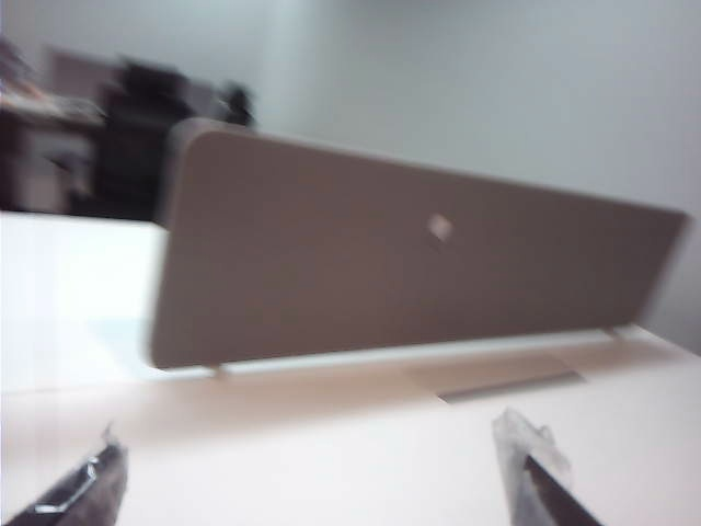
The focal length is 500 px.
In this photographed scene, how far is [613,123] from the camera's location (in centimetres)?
152.7

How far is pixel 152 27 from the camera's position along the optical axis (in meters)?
3.50

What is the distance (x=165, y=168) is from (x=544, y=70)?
1.87 m

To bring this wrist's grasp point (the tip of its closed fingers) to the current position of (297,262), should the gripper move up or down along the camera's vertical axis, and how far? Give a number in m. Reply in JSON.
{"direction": "up", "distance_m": 0.041}

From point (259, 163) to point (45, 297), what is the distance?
453 millimetres

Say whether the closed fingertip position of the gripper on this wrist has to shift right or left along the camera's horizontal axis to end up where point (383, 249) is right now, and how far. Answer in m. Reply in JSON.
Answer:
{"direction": "right", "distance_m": 0.046}

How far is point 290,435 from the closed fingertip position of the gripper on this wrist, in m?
0.54

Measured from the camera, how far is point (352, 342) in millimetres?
794

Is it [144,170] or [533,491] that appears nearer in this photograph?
[533,491]

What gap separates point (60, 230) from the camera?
107.1cm

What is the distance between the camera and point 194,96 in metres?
3.74

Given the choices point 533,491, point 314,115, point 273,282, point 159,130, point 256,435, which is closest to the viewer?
point 533,491

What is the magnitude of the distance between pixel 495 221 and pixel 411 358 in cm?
27.9

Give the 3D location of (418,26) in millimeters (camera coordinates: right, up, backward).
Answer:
(277, 1114, -2343)

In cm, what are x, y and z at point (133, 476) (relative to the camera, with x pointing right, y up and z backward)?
(-4.1, -3.9, -9.1)

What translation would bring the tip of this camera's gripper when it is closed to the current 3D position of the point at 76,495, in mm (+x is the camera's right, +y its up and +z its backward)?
(-36, 1, 15)

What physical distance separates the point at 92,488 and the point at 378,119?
8.636 ft

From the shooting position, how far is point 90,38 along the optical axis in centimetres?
338.2

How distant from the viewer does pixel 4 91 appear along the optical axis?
3.03 meters

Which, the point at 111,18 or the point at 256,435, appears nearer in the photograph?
the point at 256,435

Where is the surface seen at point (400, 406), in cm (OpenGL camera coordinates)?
(5.9, -20.5, -71.9)

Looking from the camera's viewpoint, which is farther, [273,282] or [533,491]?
[273,282]

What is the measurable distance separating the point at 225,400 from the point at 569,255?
72.7 centimetres

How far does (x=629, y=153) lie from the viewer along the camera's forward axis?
4.874ft

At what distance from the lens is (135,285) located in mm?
897

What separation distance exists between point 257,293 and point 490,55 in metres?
1.68

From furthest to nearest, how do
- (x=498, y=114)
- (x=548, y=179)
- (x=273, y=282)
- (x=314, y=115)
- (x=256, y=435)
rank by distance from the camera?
(x=314, y=115) > (x=498, y=114) > (x=548, y=179) > (x=273, y=282) > (x=256, y=435)
